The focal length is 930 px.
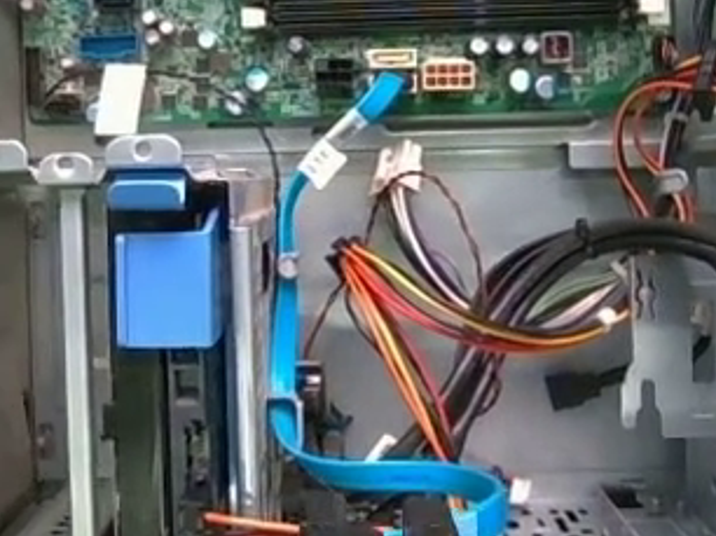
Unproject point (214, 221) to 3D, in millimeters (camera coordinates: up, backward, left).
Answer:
(11, -218, 34)

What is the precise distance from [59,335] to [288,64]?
5.64 inches

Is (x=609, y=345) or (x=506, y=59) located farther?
(x=609, y=345)

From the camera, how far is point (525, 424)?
37.7 cm

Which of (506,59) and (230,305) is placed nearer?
(230,305)

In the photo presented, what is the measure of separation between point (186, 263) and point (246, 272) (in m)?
0.018

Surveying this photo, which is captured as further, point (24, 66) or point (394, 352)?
point (24, 66)

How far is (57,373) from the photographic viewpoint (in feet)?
1.222

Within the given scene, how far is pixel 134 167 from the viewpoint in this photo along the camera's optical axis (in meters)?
0.207

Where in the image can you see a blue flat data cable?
(286,317)

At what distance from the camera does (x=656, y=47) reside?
34.1 centimetres

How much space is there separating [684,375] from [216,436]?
16.8cm

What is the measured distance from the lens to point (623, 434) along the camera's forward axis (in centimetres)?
37.7

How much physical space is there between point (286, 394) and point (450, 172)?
12.1 cm

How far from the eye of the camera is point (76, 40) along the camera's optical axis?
342mm

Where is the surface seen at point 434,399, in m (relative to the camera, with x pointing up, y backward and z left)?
(-0.041, -0.297, -0.023)

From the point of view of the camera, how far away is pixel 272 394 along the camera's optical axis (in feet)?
0.915

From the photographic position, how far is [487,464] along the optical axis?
1.238 ft
